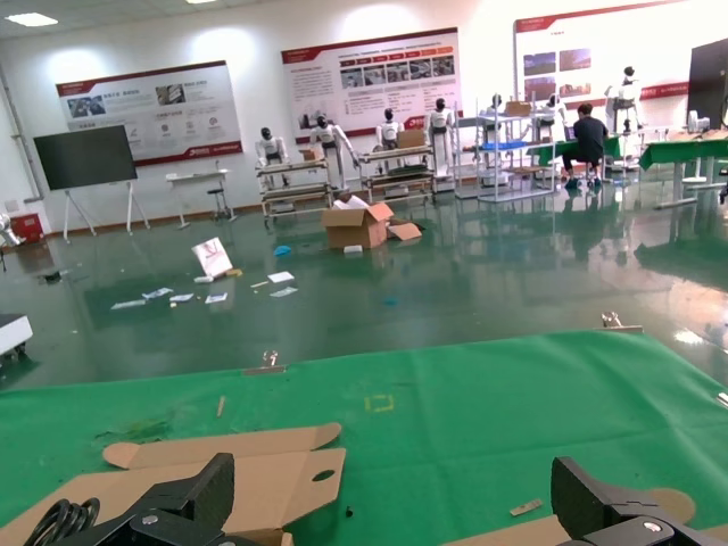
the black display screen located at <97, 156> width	0.748 m.
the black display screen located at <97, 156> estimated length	1.286 m.
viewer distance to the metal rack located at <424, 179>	6.796 m.
